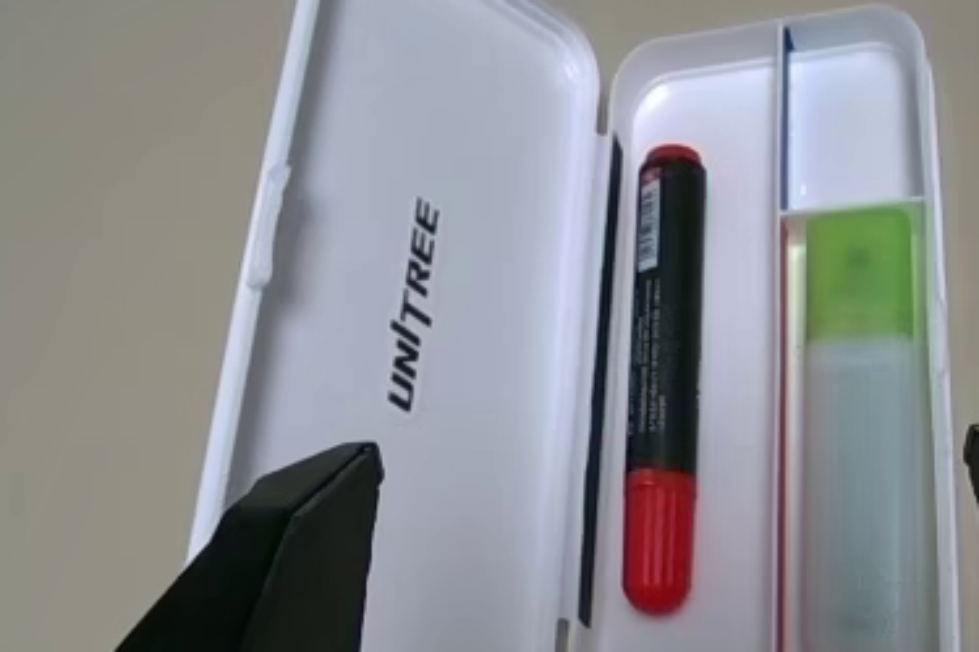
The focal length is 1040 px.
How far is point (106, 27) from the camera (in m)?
0.381
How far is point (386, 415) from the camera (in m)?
0.229
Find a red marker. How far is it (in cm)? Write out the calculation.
Pixel: (663, 396)
Edges: (655, 614), (672, 145)
Size in the image = sqrt((672 - 655)^2 + (614 - 145)^2) = 469 px
Real size ≈ 12.4 cm
Distance = focal length * real size / size in the image = 1040 * 12.4 / 469 = 27.5 cm
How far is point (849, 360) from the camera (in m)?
0.249
